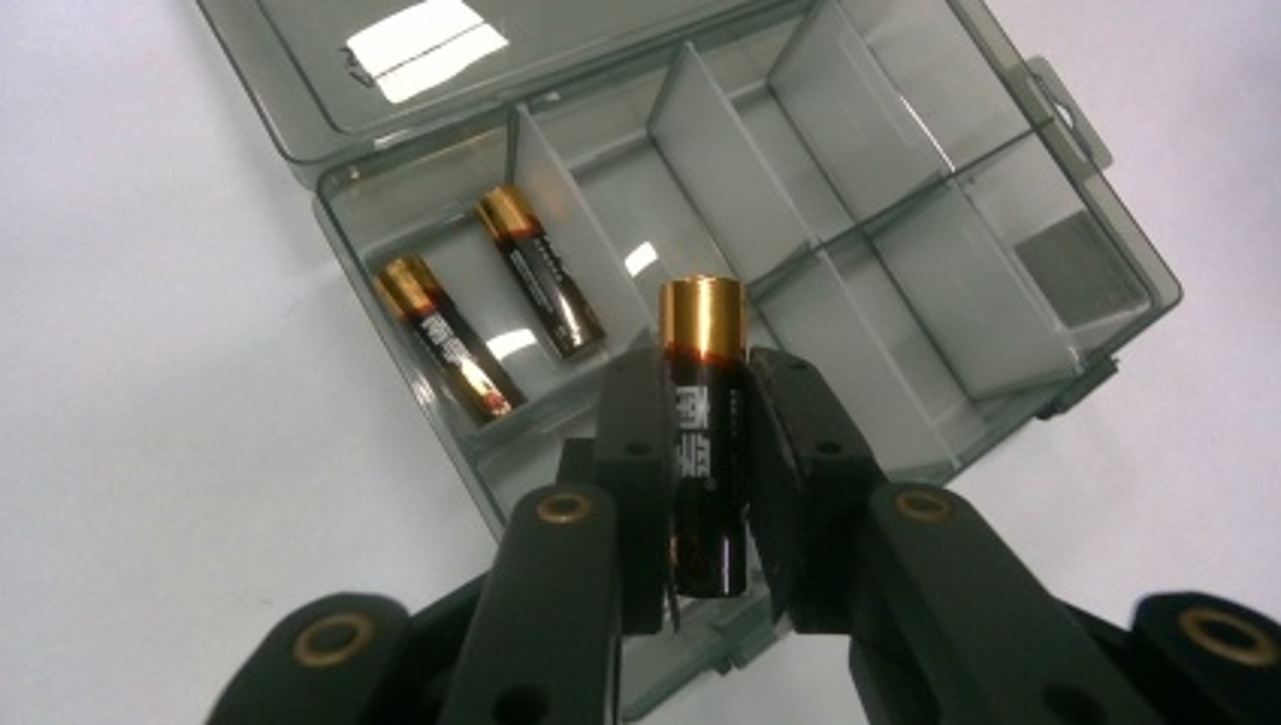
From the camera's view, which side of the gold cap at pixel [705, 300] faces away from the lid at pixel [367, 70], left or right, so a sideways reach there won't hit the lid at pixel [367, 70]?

Right

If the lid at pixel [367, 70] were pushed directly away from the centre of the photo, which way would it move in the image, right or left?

Left

